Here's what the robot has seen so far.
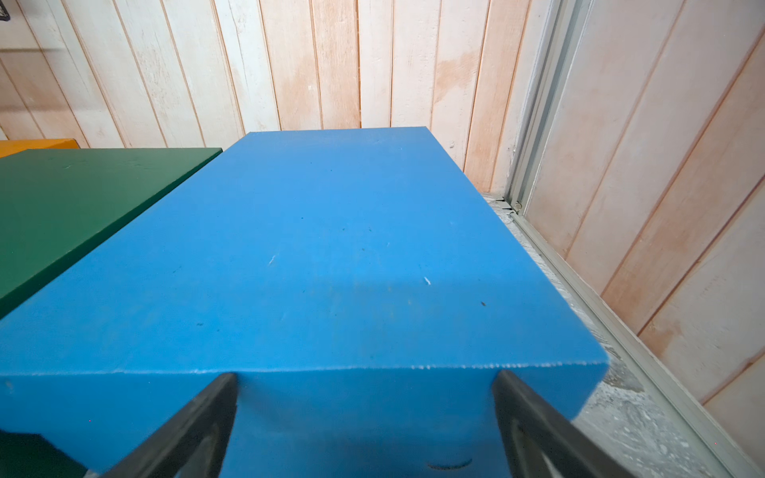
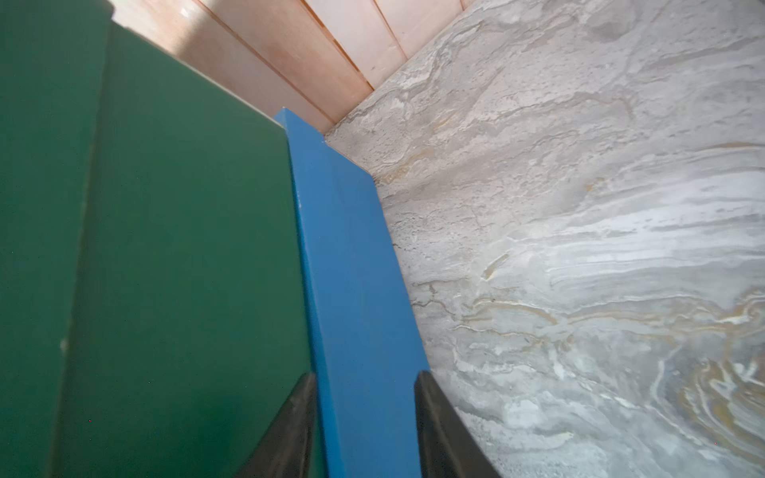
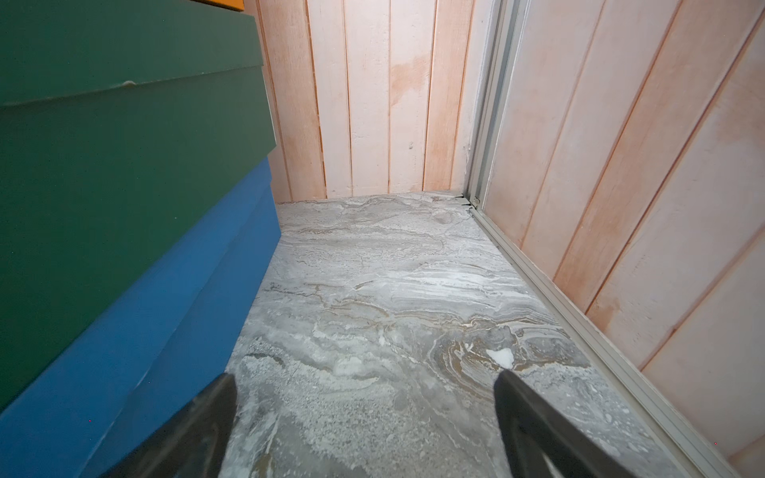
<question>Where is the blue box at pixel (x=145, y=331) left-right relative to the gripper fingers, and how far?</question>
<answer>4.9 inches to the left</answer>
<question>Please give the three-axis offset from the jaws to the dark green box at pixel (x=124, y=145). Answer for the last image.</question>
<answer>4.7 inches to the left; 2.6 inches up; 2.8 inches forward</answer>
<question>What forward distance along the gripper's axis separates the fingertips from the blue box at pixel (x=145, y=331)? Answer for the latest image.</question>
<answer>1.8 inches</answer>
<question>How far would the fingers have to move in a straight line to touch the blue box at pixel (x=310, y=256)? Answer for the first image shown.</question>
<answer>2.7 inches</answer>
